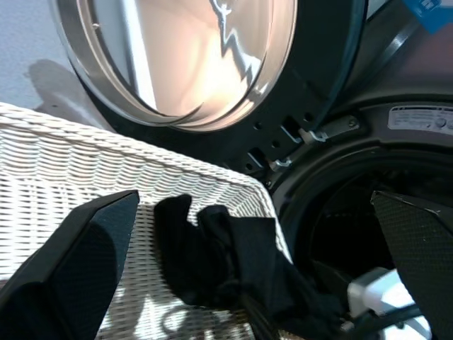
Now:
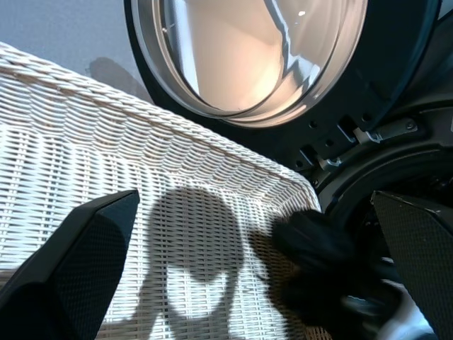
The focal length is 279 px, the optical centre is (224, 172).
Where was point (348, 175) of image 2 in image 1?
[298, 174]
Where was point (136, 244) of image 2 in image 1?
hidden
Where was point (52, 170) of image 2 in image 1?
out of view
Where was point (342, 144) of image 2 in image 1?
[288, 145]
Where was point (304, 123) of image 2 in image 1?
[249, 125]
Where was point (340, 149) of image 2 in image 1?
[286, 150]
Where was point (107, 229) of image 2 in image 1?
on the gripper
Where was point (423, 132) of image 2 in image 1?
[364, 129]
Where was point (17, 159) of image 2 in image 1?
out of view
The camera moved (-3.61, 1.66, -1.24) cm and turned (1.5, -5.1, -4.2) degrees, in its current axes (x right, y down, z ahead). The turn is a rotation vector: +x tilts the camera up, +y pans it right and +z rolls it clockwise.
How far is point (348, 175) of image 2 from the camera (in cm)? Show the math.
In image 1: (298, 174)
Lens distortion: small
Without the rotation = (298, 174) rotated by (-1.5, 5.1, 4.2) degrees = (325, 188)
Parallax in x = 325 - 348 = -23 px
Pixels from centre = 325 - 224 = 101 px
Depth = (focal length * move right - pixels from centre * move ahead) / parallax = (279 * (-3.61) - 101 * (-1.24)) / (-23) = (-1007.19 - (-125.24)) / (-23) = -881.95 / (-23) = 38.3 cm
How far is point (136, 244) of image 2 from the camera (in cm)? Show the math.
In image 1: hidden, so can't triangulate
Depth ~ 24.6 cm
